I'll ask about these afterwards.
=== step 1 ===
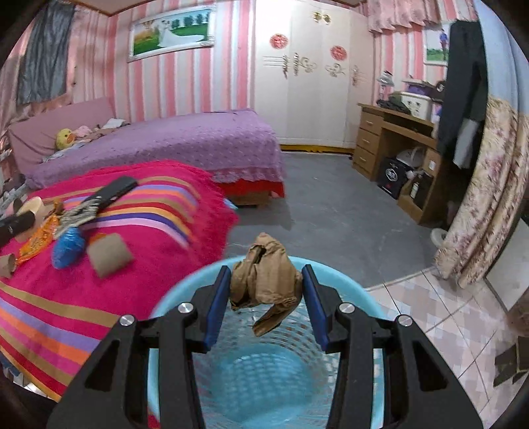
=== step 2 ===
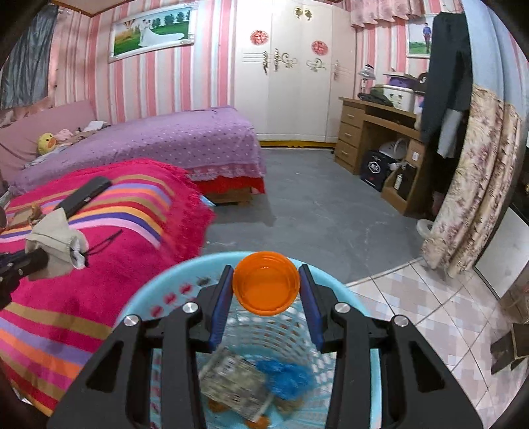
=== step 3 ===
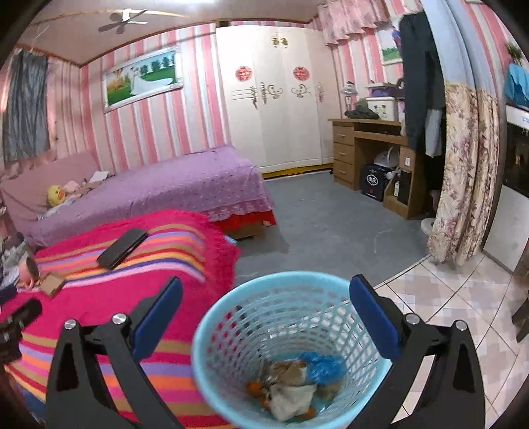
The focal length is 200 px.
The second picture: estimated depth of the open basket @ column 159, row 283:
7.2 inches
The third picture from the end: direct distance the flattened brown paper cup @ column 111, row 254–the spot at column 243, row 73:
116.0 inches
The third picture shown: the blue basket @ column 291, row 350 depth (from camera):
14.6 inches
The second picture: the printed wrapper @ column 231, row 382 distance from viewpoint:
9.6 inches
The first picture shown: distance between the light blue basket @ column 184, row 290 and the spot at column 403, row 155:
77.7 inches
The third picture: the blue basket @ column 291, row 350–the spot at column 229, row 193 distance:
35.2 inches
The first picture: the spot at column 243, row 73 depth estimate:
91.2 inches
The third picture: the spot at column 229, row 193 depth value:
44.0 inches
